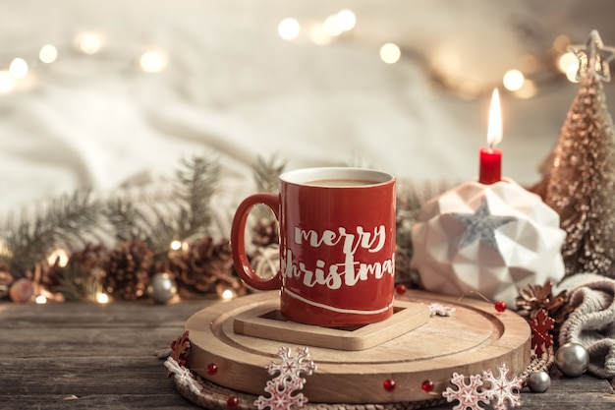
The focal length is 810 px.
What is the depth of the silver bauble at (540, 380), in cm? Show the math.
Edges: (526, 381), (551, 381)
Real size ≈ 2.2 cm
Size in the image = 551 − 526 = 25 px
Distance = focal length × real size / size in the image = 810 × 2.2 / 25 = 71.3 cm
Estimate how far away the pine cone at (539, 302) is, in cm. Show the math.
Edges: (519, 290), (566, 319)
Real size ≈ 5.9 cm
Size in the image = √((566 − 519)² + (319 − 290)²) = 55 px
Distance = focal length × real size / size in the image = 810 × 5.9 / 55 = 86.9 cm
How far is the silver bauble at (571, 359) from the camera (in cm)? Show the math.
Edges: (571, 342), (571, 377)
Real size ≈ 3.2 cm
Size in the image = 377 − 342 = 35 px
Distance = focal length × real size / size in the image = 810 × 3.2 / 35 = 74.1 cm
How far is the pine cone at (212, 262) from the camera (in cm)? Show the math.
Edges: (169, 252), (246, 293)
Real size ≈ 11.9 cm
Size in the image = √((246 − 169)² + (293 − 252)²) = 87 px
Distance = focal length × real size / size in the image = 810 × 11.9 / 87 = 110.8 cm
